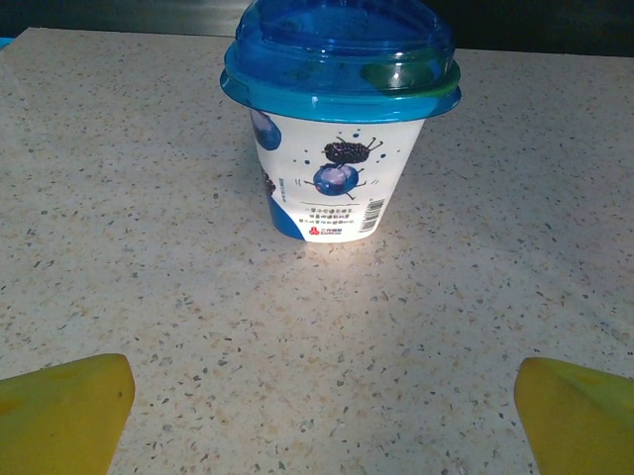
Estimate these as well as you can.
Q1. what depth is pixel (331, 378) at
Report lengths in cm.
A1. 17.1cm

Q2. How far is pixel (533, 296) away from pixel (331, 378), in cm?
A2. 12.0cm

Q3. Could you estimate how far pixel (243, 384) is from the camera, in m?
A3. 0.167m

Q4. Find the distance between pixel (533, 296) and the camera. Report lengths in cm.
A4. 20.7cm

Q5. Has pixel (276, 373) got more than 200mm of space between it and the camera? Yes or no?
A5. no

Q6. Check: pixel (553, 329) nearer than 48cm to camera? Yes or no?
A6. yes

